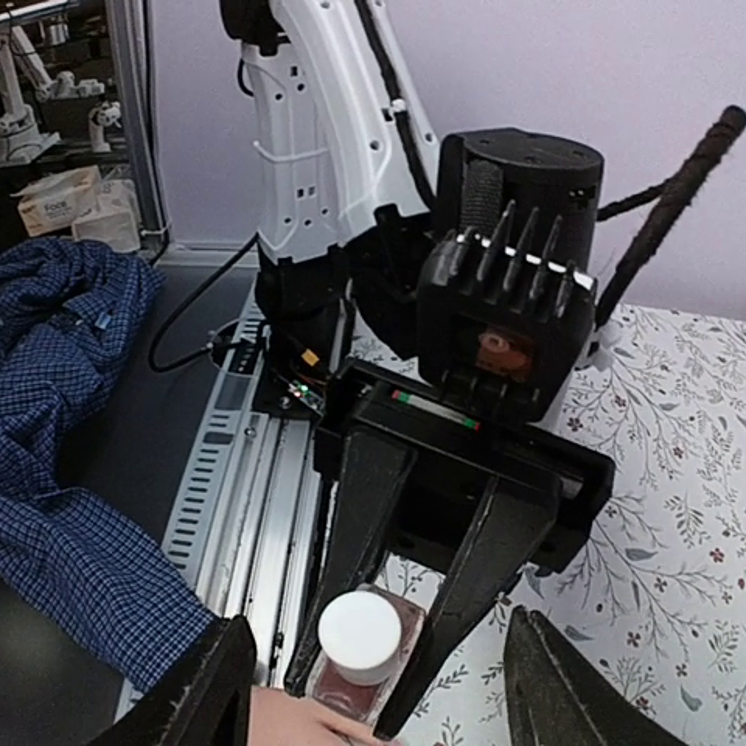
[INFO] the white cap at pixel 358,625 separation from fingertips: 0.3 inches.
